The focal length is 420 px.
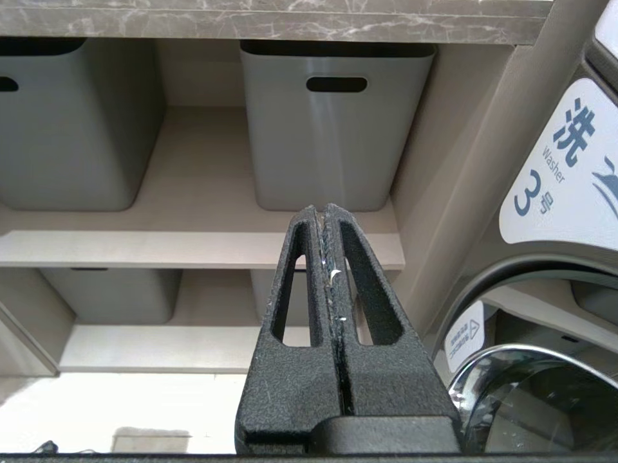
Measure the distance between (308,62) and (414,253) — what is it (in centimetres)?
31.3

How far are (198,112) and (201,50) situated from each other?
0.458 feet

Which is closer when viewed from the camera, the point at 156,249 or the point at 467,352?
the point at 467,352

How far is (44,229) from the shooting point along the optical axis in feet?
2.214

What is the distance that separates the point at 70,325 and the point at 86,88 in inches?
25.87

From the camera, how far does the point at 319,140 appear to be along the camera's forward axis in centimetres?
60.9

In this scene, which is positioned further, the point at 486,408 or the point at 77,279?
the point at 77,279

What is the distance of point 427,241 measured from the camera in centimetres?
57.9

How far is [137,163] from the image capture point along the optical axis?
28.30 inches

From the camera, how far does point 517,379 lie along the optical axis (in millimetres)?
422

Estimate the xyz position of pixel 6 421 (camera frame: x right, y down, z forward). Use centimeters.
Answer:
(-66.2, 41.6, 86.4)

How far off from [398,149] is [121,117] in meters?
0.432

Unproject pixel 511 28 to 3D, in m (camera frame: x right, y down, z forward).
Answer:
(0.166, -0.167, 0.348)

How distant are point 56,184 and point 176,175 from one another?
20.8cm

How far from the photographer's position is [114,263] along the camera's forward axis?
65.2 cm

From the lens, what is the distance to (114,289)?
2.844 ft

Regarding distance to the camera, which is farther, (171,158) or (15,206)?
(171,158)

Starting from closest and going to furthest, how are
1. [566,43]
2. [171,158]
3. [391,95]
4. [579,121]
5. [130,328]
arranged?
[579,121]
[566,43]
[391,95]
[171,158]
[130,328]

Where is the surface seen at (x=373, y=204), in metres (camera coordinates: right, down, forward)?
(0.110, -0.047, 0.727)

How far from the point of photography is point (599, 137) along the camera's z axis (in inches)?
10.62

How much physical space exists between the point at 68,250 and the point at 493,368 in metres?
0.629

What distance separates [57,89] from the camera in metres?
0.513

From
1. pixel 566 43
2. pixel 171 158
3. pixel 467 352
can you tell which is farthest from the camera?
pixel 171 158
